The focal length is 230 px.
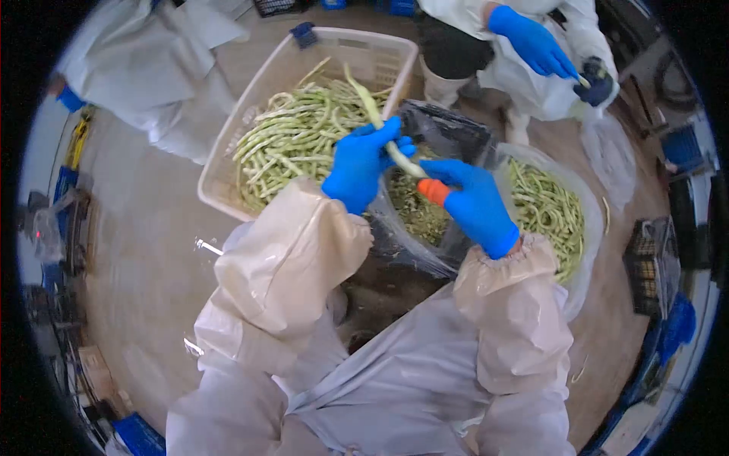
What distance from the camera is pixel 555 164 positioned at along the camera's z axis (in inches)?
24.23

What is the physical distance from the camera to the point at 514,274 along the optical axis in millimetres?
198

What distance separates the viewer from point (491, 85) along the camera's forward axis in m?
0.512

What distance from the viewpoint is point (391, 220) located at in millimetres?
524

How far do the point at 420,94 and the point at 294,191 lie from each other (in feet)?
2.332

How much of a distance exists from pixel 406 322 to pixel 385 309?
354 mm

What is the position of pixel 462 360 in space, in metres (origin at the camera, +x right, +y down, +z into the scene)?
(0.154, 0.220, 0.327)

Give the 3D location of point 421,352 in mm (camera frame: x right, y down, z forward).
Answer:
(86, 208, 352)

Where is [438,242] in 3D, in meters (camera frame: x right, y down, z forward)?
(0.197, 0.035, 0.662)

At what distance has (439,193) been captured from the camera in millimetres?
257

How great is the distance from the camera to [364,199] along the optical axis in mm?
262

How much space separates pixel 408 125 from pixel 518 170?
42.2 cm

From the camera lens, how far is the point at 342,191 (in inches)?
9.52

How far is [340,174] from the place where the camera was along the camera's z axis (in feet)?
0.808

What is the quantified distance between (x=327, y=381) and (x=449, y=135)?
0.666 m

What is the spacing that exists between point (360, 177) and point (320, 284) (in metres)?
0.124

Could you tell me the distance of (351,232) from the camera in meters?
0.231
